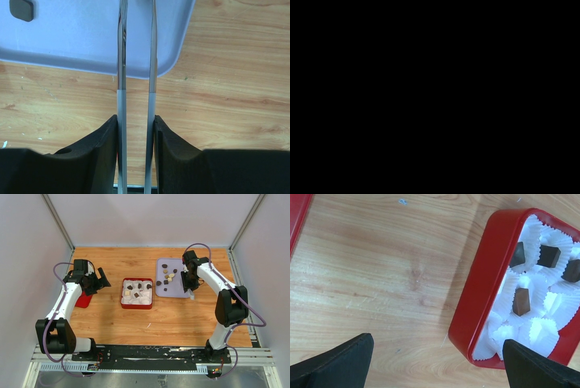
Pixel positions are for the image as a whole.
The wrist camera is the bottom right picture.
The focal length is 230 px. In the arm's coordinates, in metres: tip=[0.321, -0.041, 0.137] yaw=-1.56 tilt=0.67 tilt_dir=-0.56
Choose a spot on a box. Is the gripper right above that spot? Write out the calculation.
Box: pixel (474, 305)
Going straight down, the gripper lands at: (395, 295)
Error right in the image ≈ 0.083 m
Error up in the image ≈ -0.010 m
Image right, in the arm's axes = (cos(yaw), sin(yaw)) = (cos(-1.56), sin(-1.56)) = (0.011, -1.000)
Image up, in the arm's axes = (-sin(yaw), cos(yaw)) = (1.000, 0.011)
Move = error right × image right + error up × image up = 0.083 × (0.011, -1.000) + (-0.010) × (1.000, 0.011) = (-0.009, -0.083) m
Target = tip + move = (0.321, -0.041) + (-0.009, -0.083) = (0.312, -0.124) m
Distance to move = √((-0.009)² + (-0.083)²) = 0.083 m
Lined up (within 0.02 m)? 0.083 ≥ 0.02, so no
